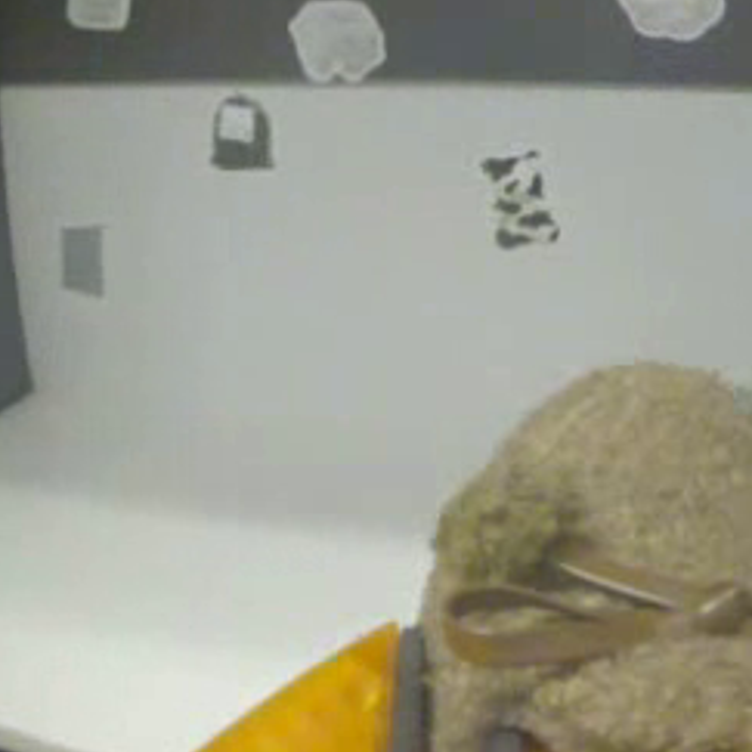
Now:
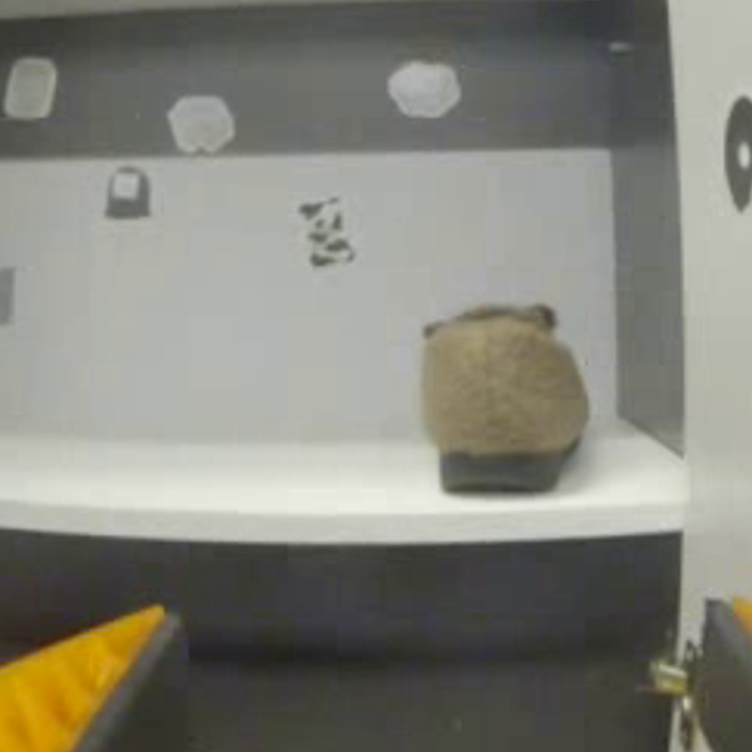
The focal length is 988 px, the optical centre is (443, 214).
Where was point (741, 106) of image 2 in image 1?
out of view
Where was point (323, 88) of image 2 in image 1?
out of view
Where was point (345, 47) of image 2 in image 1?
out of view
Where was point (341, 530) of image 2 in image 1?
out of view
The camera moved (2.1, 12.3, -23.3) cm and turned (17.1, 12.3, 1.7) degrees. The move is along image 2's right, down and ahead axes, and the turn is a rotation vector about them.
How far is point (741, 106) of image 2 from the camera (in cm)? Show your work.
In image 1: out of view, so can't triangulate
Depth by eye ≈ 32.6 cm
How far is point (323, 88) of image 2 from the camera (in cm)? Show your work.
In image 1: out of view, so can't triangulate
Depth by eye ≈ 70.3 cm
